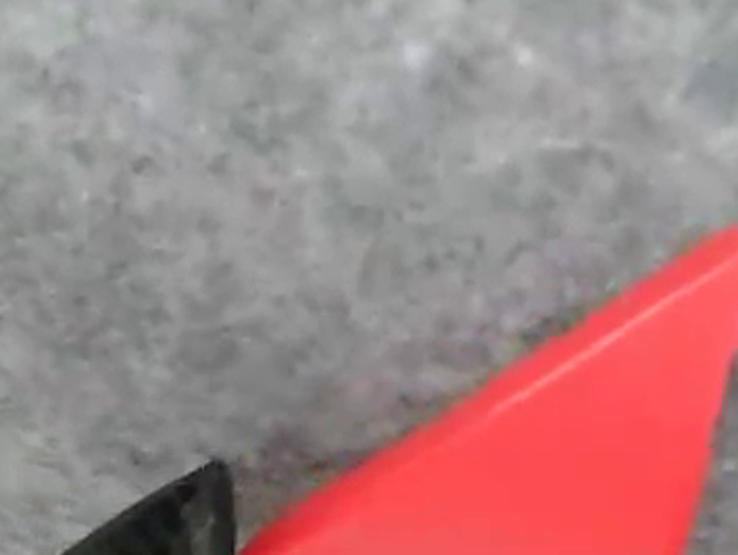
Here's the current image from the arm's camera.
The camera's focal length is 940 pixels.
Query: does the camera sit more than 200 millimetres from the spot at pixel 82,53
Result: no
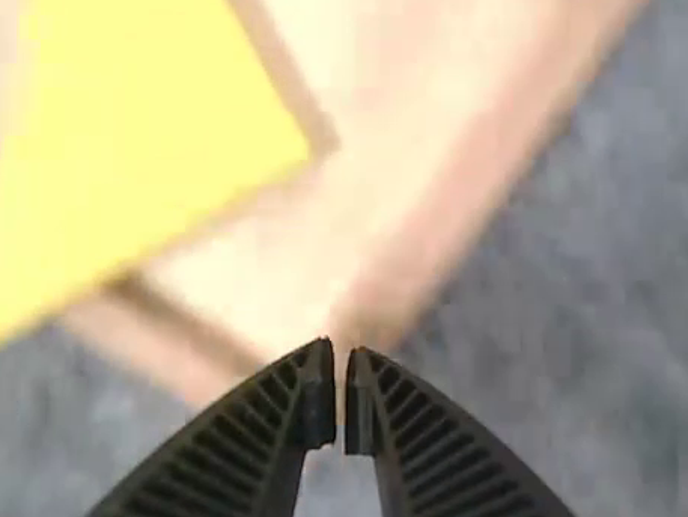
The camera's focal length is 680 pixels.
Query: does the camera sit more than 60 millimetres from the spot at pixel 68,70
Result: yes
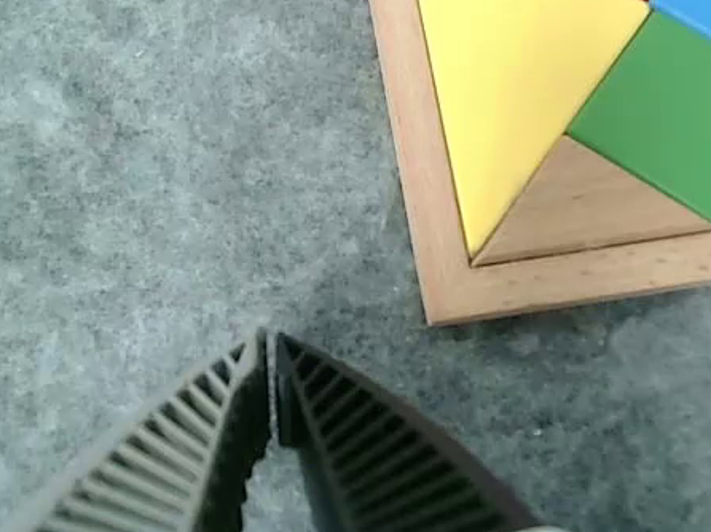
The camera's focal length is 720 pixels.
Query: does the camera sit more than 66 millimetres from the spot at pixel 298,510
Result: yes
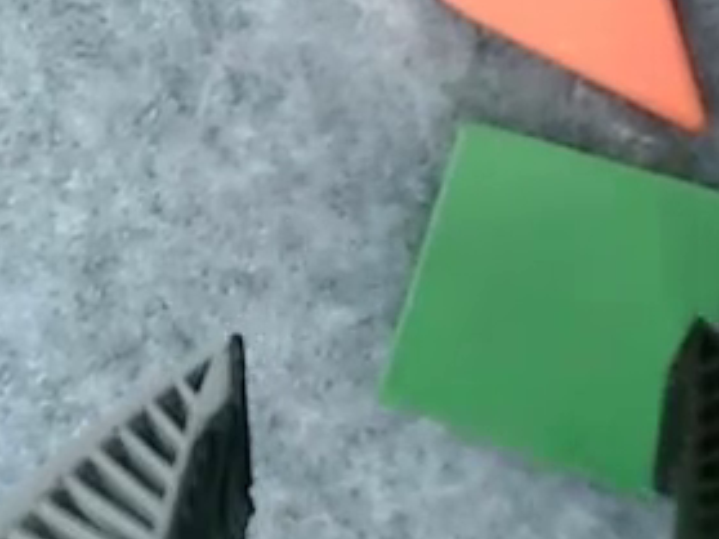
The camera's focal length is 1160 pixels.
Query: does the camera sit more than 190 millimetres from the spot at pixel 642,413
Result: no
